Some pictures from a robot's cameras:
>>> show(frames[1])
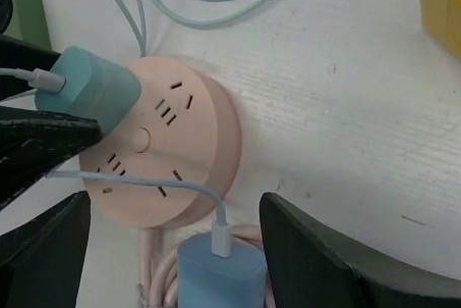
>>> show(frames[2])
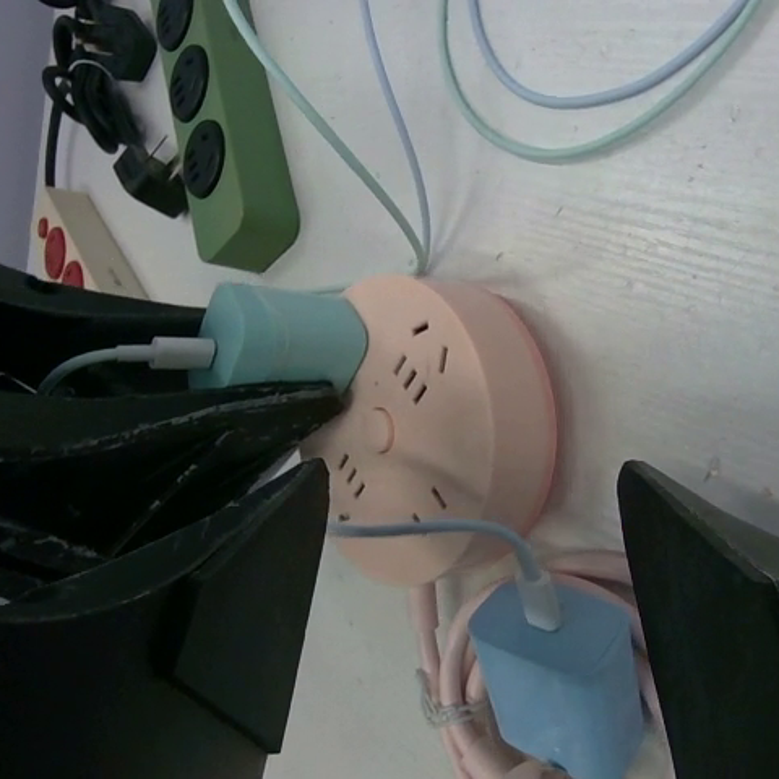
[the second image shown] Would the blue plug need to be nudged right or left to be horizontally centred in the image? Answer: left
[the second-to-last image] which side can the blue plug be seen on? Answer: left
